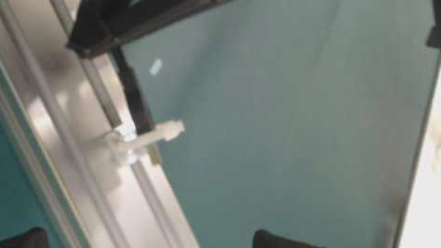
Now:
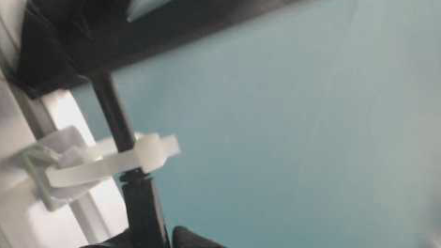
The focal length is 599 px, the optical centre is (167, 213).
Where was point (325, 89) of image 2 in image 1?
[299, 109]
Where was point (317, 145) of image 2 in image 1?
[294, 147]
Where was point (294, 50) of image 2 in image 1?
[276, 82]
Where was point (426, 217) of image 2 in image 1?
[384, 204]
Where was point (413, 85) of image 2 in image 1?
[372, 107]
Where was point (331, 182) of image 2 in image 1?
[305, 173]
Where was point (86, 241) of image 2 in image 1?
[139, 188]
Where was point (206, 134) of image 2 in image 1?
[213, 136]
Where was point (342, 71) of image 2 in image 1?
[313, 97]
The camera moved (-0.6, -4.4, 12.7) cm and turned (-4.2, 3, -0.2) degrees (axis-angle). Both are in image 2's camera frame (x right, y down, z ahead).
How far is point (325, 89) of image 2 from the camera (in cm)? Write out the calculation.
In image 1: (299, 109)
Lens distortion: small
Without the rotation = (299, 109) rotated by (4.2, -3, 0.2) degrees = (269, 65)
Shift in x = 269 − 325 = -56 px
Pixels from centre = 269 − 167 = 102 px
Depth = (focal length × move right − pixels from centre × move ahead) ÷ shift = (599 × (-0.6) − 102 × 12.7) ÷ (-56) = (-359.4 − 1295.4) ÷ (-56) = -1654.8 ÷ (-56) = 29.6 cm
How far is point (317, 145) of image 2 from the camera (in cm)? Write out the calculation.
In image 1: (294, 147)
Lens distortion: small
Without the rotation = (294, 147) rotated by (4.2, -3, 0.2) degrees = (263, 103)
Shift in x = 263 − 317 = -54 px
Pixels from centre = 263 − 167 = 96 px
Depth = (focal length × move right − pixels from centre × move ahead) ÷ shift = (599 × (-0.6) − 96 × 12.7) ÷ (-54) = (-359.4 − 1219.2) ÷ (-54) = -1578.6 ÷ (-54) = 29.2 cm
